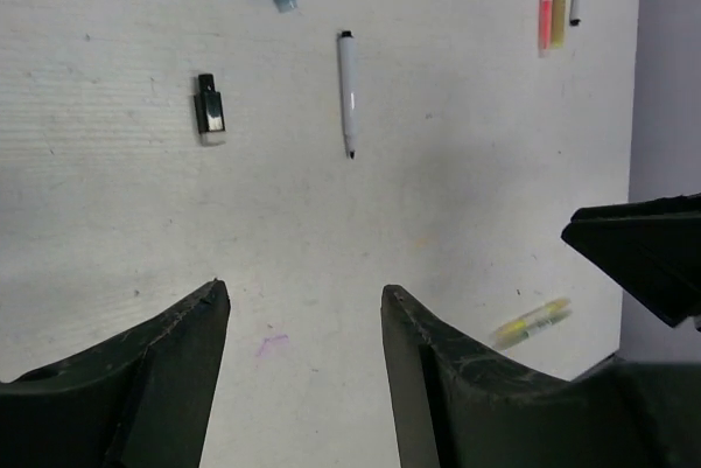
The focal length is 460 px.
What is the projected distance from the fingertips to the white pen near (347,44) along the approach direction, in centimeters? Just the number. 23.1
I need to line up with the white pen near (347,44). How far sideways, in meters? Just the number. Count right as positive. 0.023
